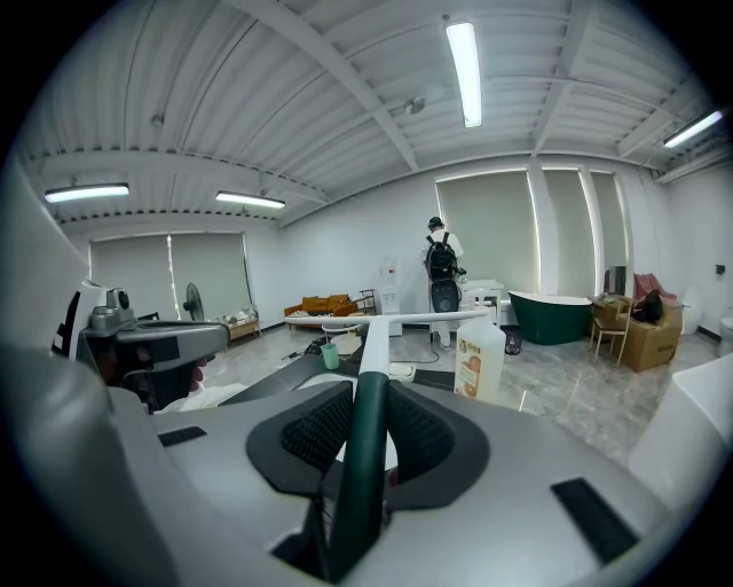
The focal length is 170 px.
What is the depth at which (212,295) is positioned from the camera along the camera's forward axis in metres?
3.19

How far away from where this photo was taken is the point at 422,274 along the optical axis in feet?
10.07

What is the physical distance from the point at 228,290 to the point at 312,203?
9.659 ft

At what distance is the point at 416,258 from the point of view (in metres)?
3.08

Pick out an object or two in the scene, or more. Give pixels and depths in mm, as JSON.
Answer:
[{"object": "white bottle", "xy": [479, 358], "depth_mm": 328}]

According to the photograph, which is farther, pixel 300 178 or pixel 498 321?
pixel 300 178

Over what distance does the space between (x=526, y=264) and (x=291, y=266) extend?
538.0 cm

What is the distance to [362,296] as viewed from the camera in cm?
365.1

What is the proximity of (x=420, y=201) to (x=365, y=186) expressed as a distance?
109.2 centimetres

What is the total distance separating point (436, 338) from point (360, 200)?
121.50 inches

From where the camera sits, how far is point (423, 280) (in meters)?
3.08

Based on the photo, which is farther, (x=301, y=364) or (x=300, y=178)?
(x=300, y=178)

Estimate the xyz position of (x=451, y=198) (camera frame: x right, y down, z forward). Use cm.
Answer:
(139.9, -171.8, 266.8)

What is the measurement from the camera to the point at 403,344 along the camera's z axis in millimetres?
2642

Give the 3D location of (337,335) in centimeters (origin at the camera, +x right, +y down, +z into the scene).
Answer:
(-59.0, 65.7, 285.4)

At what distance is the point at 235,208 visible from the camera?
3.06m

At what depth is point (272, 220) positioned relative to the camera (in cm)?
435.0

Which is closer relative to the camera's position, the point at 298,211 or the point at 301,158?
the point at 301,158
